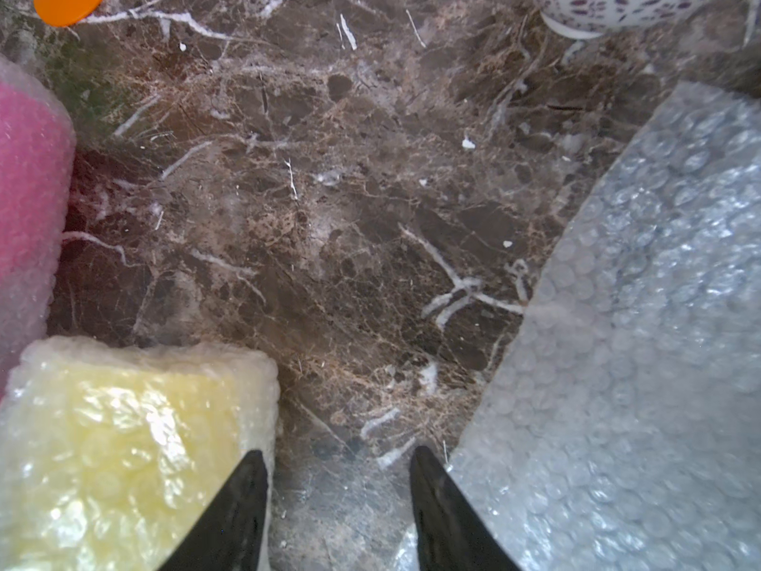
The straight-line distance between the gripper tips and the flat bubble wrap sheet seen at (672,346) is 6 inches.
